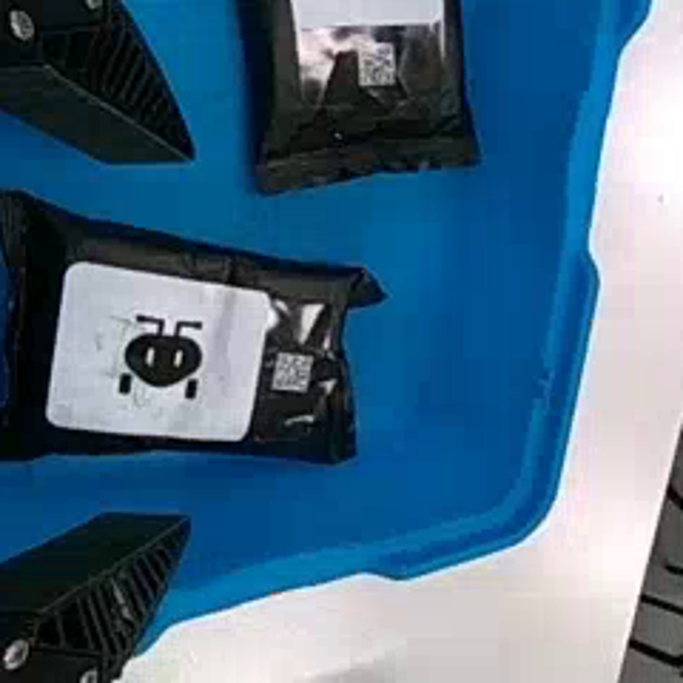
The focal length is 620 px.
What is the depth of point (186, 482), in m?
0.247
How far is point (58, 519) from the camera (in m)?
0.221
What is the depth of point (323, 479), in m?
0.263
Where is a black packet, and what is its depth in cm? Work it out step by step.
Location: (172, 348)
Edge pixels: (9, 326), (342, 333)
Apparent size = √((342 - 9)² + (333 - 326)²) = 333 px
Physical size ≈ 11.0 cm
Distance = focal length · physical size / apparent size = 620 · 11.0 / 333 = 20.5 cm
